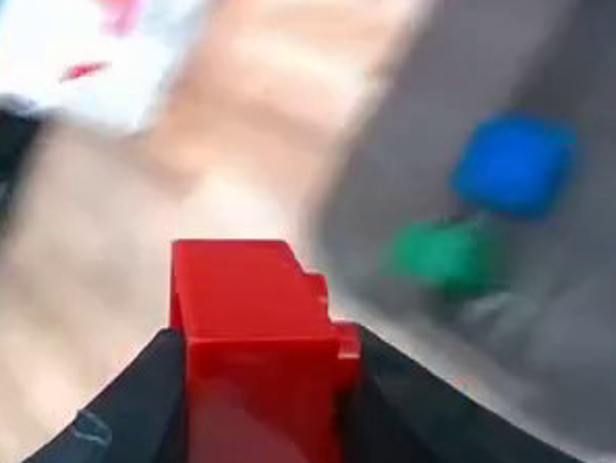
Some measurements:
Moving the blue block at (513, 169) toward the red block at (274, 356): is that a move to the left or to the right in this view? left
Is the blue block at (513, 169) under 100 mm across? Yes
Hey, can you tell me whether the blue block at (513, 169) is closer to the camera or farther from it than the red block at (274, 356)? farther
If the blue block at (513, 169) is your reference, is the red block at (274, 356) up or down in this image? down
